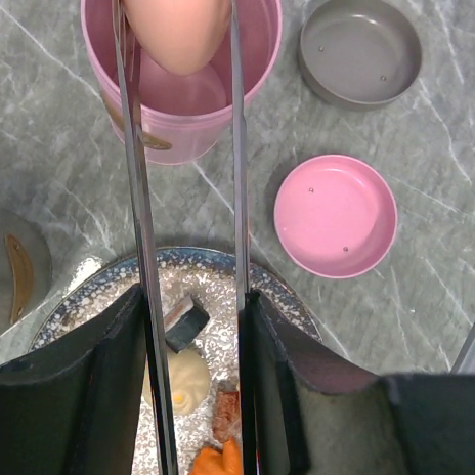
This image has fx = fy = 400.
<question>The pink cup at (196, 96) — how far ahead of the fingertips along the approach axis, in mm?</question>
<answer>Approx. 251 millimetres</answer>
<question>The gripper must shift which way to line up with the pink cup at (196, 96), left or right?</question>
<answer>Left</answer>
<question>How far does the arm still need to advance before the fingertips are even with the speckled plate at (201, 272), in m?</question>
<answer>Approx. 0.128 metres</answer>
